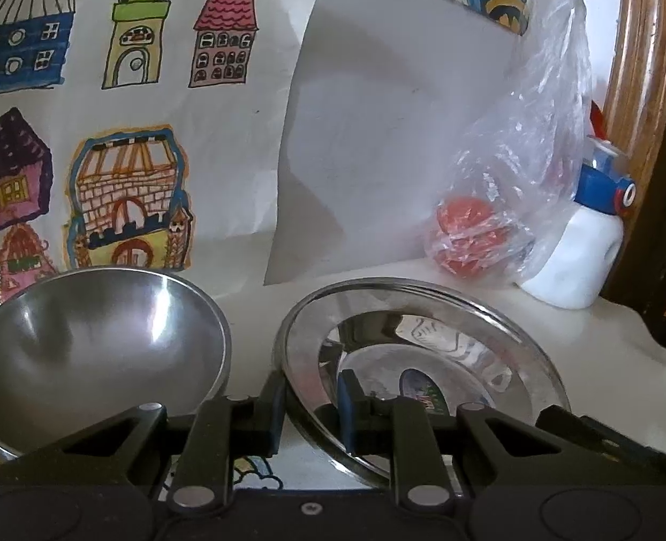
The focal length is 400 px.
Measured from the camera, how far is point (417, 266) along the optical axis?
36.4cm

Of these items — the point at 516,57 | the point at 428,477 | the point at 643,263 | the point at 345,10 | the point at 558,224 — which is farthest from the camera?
the point at 643,263

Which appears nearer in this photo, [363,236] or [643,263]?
[363,236]

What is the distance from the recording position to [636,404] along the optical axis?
22.9 centimetres

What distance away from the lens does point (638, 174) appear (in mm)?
331

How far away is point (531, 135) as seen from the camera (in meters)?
0.262

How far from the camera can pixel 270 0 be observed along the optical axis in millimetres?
196

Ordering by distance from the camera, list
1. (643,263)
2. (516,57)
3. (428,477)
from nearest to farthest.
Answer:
(428,477)
(516,57)
(643,263)

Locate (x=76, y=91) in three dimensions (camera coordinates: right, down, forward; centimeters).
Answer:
(-13.7, -9.9, 16.9)

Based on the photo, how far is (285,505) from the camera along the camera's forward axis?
56mm

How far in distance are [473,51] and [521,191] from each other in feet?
0.437

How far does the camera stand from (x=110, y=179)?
8.08 inches

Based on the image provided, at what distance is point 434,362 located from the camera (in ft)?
0.740

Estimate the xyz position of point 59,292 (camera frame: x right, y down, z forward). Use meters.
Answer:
(-0.139, 0.010, 0.170)

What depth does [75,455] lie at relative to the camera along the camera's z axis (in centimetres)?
6.2

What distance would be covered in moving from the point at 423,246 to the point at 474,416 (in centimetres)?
28.4

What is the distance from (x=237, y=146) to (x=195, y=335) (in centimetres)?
12.7

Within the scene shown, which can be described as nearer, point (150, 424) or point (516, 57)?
point (150, 424)

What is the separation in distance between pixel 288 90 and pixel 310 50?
32 mm

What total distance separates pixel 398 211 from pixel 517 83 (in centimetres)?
15.2

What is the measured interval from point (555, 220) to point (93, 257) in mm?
344

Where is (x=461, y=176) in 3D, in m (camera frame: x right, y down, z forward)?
(0.111, -0.081, 0.328)

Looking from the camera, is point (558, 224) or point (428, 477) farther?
point (558, 224)
